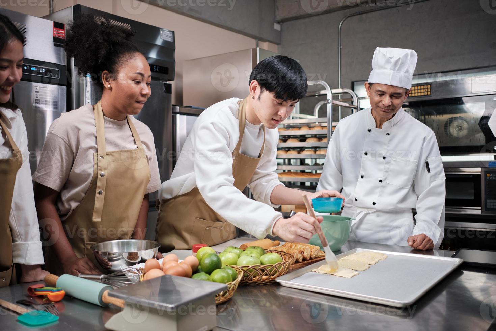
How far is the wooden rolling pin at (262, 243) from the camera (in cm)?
164.4
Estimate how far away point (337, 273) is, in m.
1.363
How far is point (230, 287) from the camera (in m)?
1.108
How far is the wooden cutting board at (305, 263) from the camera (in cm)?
149.2
